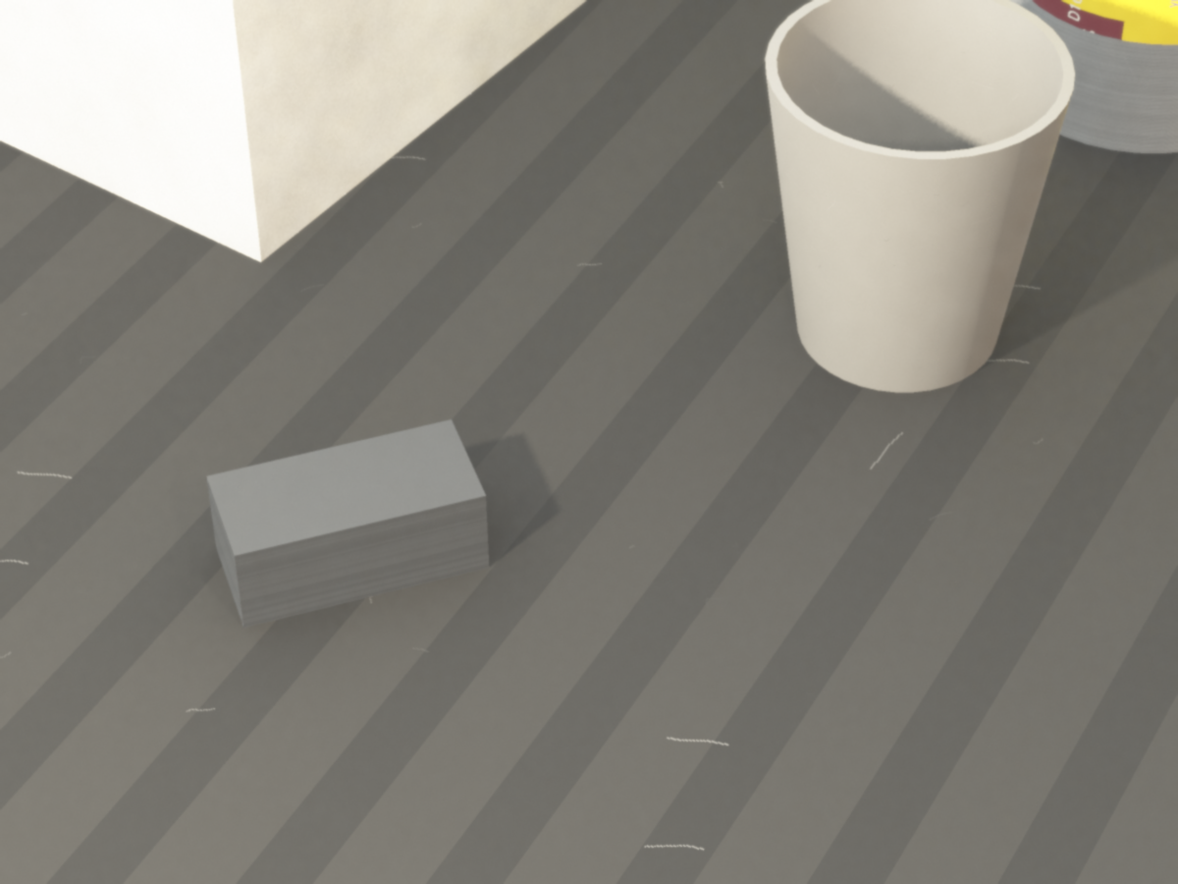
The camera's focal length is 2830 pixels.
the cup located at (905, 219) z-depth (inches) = 28.8
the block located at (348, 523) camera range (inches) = 28.0
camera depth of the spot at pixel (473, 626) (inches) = 28.4
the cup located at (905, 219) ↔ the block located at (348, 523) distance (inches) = 6.4
